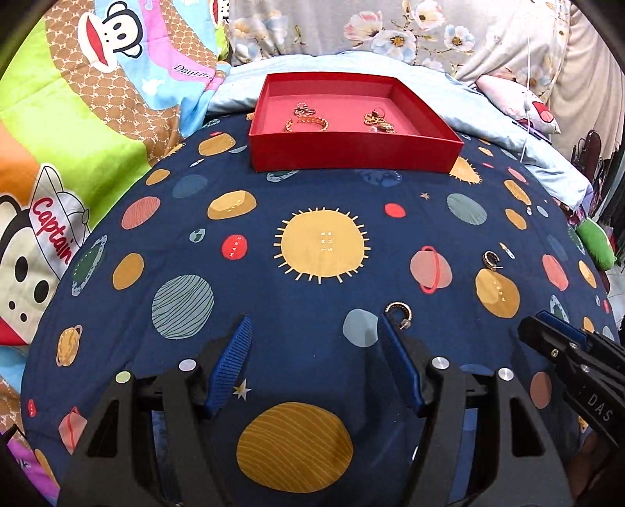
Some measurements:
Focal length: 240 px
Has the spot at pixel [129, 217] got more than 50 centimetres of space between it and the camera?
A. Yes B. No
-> B.
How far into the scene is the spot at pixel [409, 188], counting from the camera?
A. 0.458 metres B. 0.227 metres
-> B.
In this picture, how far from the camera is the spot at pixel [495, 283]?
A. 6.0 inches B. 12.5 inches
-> A.
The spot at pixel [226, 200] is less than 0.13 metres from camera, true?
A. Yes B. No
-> B.
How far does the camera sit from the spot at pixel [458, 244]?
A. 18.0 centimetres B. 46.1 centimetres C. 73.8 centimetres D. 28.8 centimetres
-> A.
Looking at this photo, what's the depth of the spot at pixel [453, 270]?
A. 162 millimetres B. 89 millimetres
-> A.
